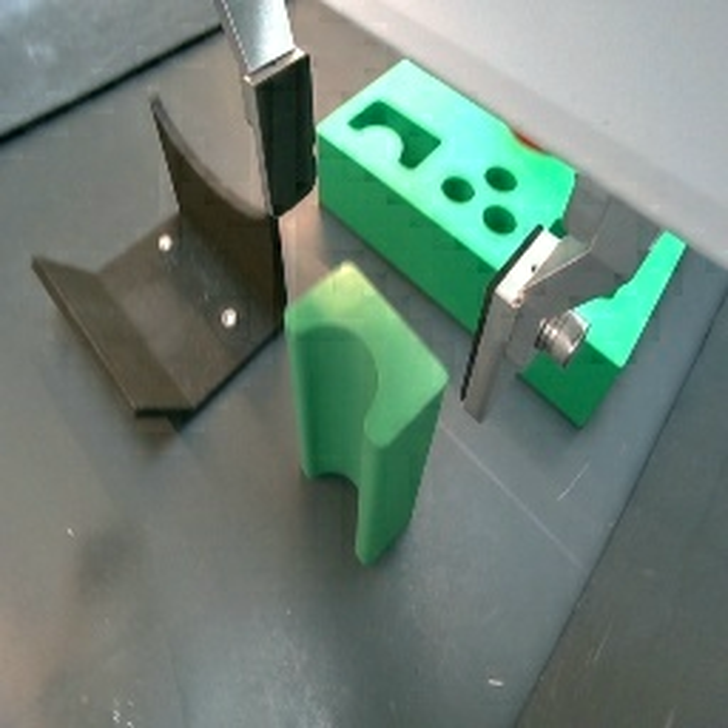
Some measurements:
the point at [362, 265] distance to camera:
32 cm
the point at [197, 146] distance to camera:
38 cm
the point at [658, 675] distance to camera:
17 cm
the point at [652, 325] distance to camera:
31 cm
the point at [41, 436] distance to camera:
26 cm
